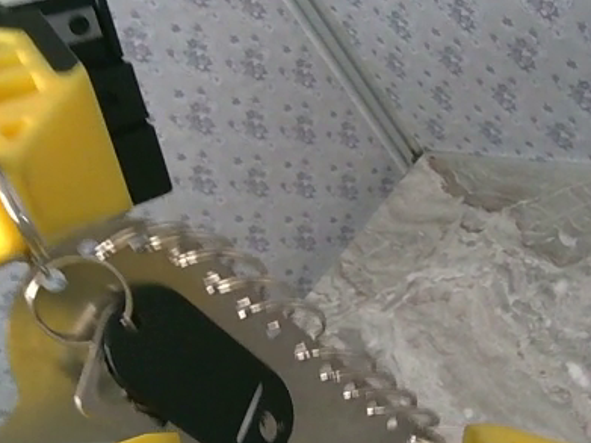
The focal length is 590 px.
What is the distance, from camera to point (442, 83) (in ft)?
2.770

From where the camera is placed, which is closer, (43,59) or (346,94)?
(43,59)

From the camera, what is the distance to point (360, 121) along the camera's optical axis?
3.245 feet

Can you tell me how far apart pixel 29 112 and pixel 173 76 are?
73.6cm

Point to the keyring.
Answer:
(123, 309)

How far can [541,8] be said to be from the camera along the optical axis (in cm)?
62.3

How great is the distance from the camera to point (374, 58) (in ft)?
2.992

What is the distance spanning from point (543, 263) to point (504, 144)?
0.244 meters

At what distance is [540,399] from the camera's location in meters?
0.556

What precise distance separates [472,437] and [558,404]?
527 mm

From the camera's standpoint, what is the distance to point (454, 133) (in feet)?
3.023

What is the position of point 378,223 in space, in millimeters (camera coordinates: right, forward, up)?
(131, 924, -3)

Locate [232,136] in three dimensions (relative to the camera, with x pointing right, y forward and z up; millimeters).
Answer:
(-93, 877, 124)

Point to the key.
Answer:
[192,375]

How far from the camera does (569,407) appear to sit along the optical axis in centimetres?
53.4

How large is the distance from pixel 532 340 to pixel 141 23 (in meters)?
0.622

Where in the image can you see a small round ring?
[68, 304]

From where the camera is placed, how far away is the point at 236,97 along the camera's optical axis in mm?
873

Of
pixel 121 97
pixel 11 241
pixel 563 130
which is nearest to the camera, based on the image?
pixel 11 241

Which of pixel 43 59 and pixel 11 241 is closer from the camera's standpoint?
pixel 11 241
